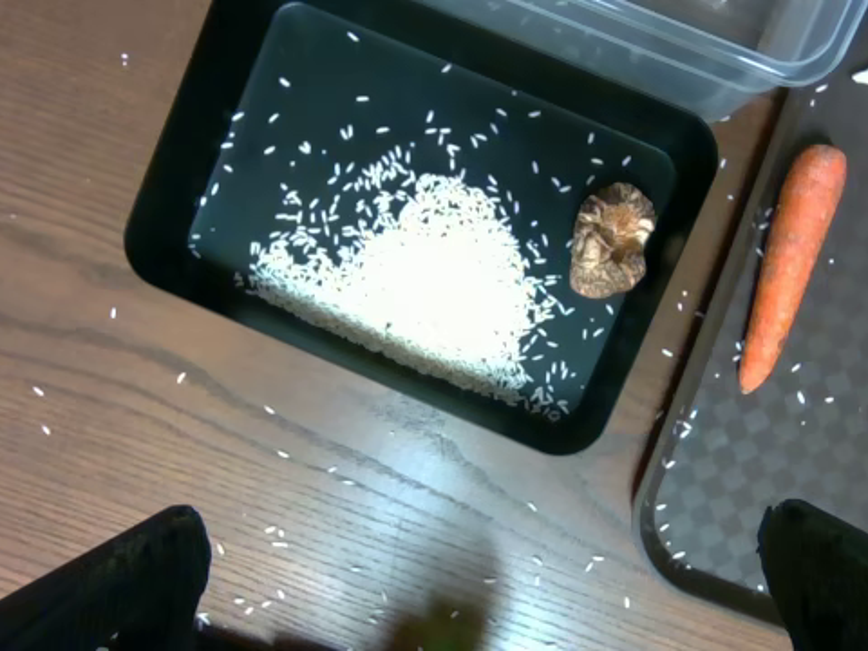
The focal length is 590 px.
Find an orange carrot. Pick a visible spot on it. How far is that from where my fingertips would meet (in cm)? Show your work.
Where the fingertips would meet: pixel (479, 534), depth: about 9.5 cm
Orange carrot: pixel (812, 188), depth: about 30.2 cm
Forward = object depth - fingertip depth = 30.2 - 9.5 = 20.7 cm
Right of the fingertips: about 17.1 cm
Down from the fingertips: about -10.5 cm
Distance = sqrt(forward^2 + right^2 + down^2) = sqrt(20.7^2 + 17.1^2 + (-10.5)^2) = 28.8 cm
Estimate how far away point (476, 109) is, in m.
0.333
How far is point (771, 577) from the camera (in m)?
0.094
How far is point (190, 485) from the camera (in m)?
0.351
